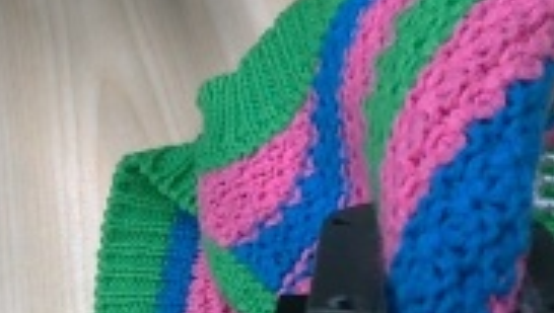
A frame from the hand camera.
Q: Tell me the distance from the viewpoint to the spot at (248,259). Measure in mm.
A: 120 mm.
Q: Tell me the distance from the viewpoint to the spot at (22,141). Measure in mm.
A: 210 mm.
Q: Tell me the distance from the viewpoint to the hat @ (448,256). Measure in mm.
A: 73 mm.
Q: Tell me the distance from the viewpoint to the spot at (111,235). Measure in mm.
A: 166 mm.
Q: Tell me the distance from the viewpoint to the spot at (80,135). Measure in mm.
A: 202 mm.
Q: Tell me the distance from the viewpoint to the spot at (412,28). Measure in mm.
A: 86 mm.
